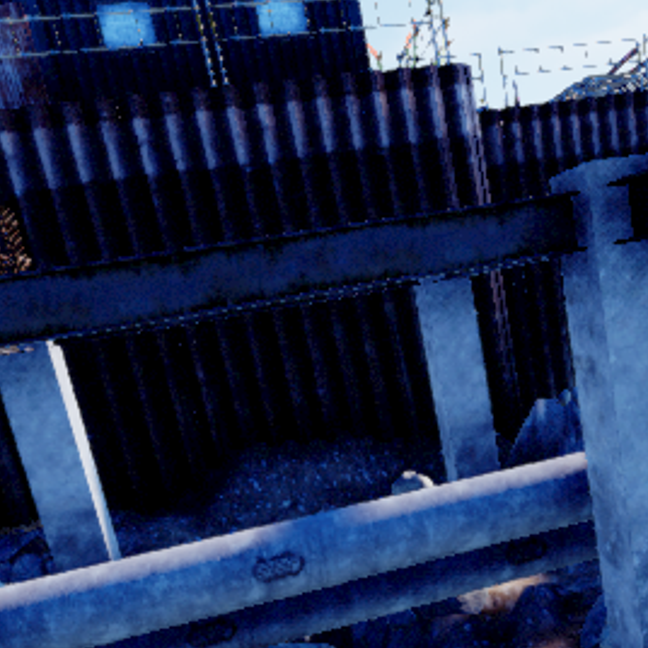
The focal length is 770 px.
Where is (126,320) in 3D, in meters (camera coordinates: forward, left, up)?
(4.97, 1.12, -0.03)

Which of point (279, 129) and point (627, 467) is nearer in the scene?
point (627, 467)

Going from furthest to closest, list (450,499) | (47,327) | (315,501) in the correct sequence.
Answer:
(315,501)
(450,499)
(47,327)

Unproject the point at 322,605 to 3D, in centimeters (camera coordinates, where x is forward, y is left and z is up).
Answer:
(736, 1, -278)

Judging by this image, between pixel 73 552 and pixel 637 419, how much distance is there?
7.12 m

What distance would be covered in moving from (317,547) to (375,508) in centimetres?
65

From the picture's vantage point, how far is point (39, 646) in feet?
21.6

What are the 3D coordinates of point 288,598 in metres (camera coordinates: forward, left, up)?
(7.38, 0.34, -2.69)

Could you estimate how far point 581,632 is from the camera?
298 inches

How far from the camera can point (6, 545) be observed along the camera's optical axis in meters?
13.6

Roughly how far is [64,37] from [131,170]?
149 inches

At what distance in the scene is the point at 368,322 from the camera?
1464 cm

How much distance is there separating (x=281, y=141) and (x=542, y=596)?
30.5 feet

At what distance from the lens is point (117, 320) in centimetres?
497

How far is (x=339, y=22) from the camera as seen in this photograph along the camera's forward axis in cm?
1711

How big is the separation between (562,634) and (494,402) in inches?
289

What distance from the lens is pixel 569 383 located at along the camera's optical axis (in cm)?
1907

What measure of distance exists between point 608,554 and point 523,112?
15463 millimetres

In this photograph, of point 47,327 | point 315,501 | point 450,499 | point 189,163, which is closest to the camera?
point 47,327

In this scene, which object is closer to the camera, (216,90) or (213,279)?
(213,279)

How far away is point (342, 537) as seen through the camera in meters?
6.83

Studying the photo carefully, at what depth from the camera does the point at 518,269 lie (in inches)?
748

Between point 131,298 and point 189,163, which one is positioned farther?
point 189,163
